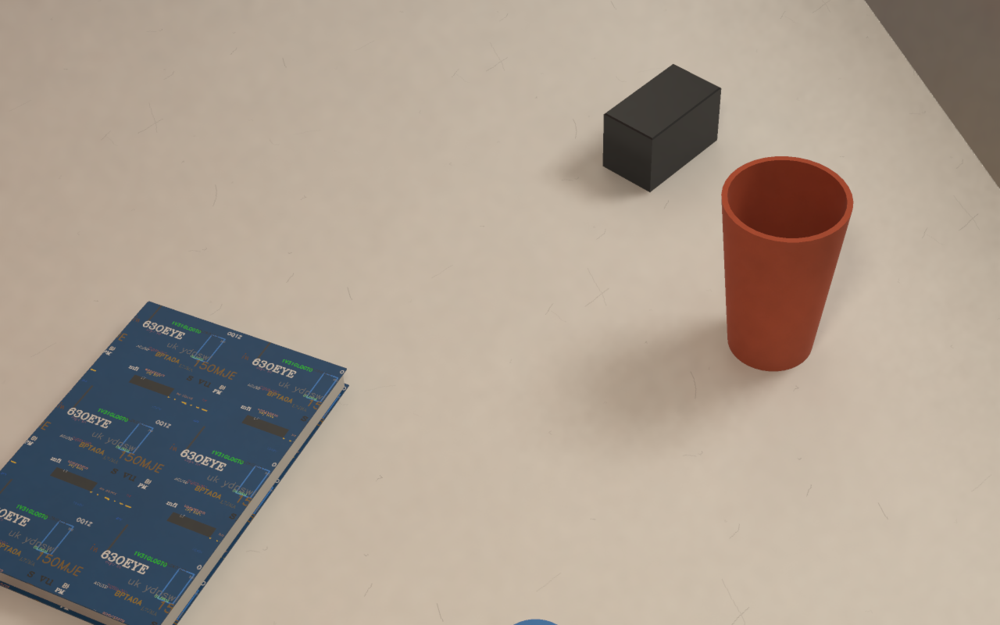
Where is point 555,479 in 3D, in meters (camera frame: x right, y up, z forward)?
(0.028, -0.084, 0.861)

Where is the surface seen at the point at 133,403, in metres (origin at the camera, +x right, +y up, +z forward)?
(-0.189, -0.047, 0.886)

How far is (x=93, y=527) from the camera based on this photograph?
82.9cm

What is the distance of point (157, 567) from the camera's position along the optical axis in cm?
81.1

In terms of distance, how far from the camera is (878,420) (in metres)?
0.882

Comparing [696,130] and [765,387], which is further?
[696,130]

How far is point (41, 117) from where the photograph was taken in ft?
3.540

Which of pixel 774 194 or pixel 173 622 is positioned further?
pixel 774 194

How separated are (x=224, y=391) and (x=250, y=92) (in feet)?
0.890

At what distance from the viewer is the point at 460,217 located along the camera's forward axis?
1.002 m

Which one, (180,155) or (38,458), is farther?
(180,155)

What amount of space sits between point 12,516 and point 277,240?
23.7 centimetres

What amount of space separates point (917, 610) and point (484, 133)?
0.411 metres

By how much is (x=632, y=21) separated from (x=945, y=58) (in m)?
0.286

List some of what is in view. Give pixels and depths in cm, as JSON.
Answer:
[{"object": "cup", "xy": [780, 269], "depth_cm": 84.6}]

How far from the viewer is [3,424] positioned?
897mm

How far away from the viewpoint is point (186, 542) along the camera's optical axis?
0.821 metres

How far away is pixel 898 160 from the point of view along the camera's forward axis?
102.7 centimetres
